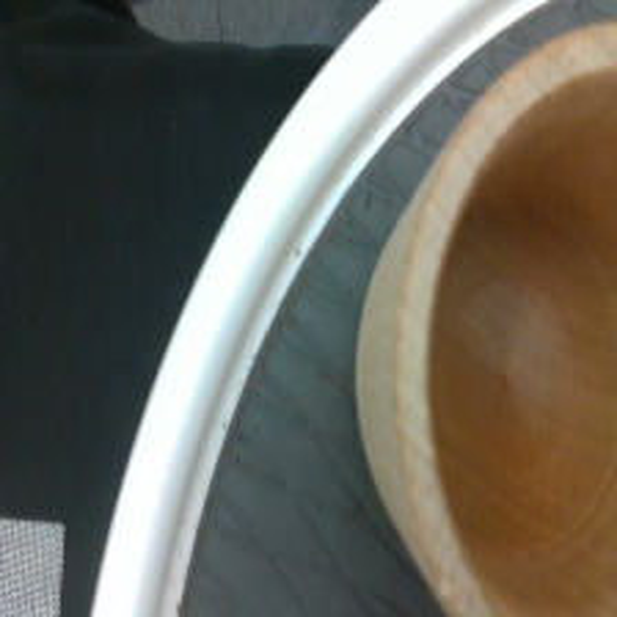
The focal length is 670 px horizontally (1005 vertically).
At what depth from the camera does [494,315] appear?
0.136 meters

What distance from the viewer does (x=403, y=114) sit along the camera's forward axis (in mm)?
150

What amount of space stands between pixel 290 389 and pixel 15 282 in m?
0.232

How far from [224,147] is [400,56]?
20.2cm

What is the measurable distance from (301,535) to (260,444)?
1.6cm

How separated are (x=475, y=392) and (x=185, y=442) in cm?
5.9

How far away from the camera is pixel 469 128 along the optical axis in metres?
0.084

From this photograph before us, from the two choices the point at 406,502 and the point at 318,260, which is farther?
the point at 318,260

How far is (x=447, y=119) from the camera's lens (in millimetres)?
153

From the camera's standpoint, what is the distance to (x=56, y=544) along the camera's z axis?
320 millimetres

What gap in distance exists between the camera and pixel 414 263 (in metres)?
0.081

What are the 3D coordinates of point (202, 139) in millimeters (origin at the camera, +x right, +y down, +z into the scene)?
(-58, -57, 338)

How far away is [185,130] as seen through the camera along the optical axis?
1.109 ft

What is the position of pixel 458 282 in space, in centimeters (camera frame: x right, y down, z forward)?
(2.8, -0.4, 13.6)

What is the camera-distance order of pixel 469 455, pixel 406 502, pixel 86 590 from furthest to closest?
pixel 86 590, pixel 469 455, pixel 406 502

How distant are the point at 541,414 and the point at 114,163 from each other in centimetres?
25.6

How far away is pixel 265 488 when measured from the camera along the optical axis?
0.147m

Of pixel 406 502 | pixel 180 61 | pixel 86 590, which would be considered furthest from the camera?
pixel 180 61

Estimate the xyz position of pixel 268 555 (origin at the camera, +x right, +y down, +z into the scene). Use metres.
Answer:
(-0.011, 0.036, 0.147)

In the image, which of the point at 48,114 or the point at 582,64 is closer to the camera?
the point at 582,64

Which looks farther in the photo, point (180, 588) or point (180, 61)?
point (180, 61)

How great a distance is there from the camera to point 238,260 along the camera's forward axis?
0.142 m

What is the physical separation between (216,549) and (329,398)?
1.28 inches
